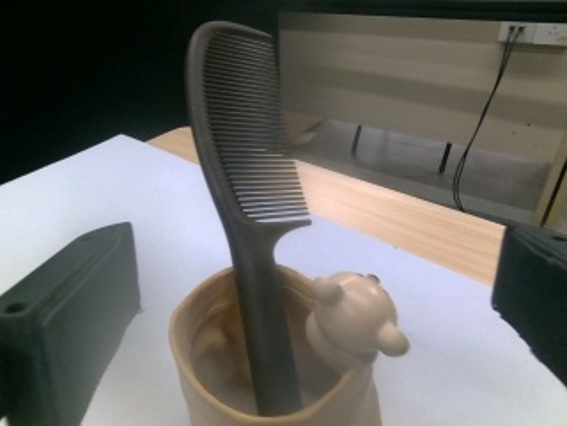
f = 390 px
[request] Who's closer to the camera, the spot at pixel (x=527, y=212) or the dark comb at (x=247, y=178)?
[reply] The dark comb at (x=247, y=178).
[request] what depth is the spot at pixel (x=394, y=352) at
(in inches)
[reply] 4.6 in.
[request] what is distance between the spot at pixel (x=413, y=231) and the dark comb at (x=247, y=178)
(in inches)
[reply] 8.3 in.
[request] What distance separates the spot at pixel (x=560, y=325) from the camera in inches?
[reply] 2.9 in.
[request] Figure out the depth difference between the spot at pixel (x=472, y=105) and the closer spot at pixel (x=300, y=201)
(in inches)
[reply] 41.4 in.
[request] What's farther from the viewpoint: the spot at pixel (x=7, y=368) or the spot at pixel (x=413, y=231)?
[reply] The spot at pixel (x=413, y=231).
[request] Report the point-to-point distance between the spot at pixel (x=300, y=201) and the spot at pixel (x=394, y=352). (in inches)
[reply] 3.5 in.
